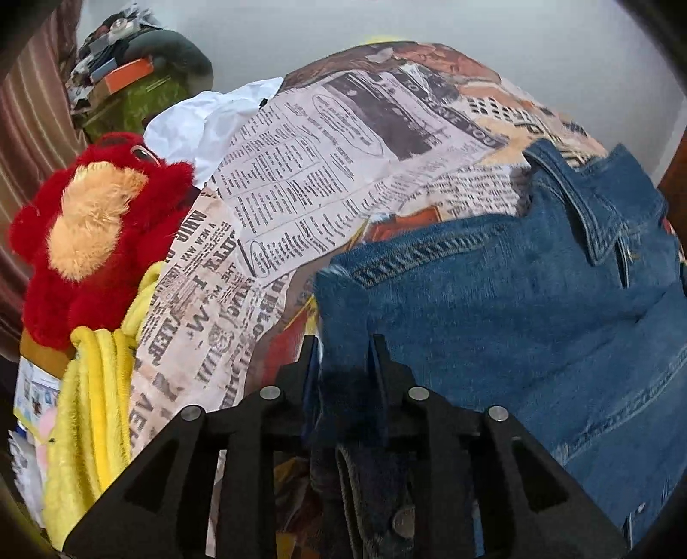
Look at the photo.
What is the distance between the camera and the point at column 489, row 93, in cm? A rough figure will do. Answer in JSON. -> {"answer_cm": 28}
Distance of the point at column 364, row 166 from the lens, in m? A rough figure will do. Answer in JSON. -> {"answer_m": 0.23}
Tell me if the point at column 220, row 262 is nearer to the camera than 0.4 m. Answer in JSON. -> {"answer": true}
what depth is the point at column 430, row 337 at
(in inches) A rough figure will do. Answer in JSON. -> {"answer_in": 5}
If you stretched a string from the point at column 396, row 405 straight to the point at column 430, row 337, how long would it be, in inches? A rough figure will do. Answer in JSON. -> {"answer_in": 2}
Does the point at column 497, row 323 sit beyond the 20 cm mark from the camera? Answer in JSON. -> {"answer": false}
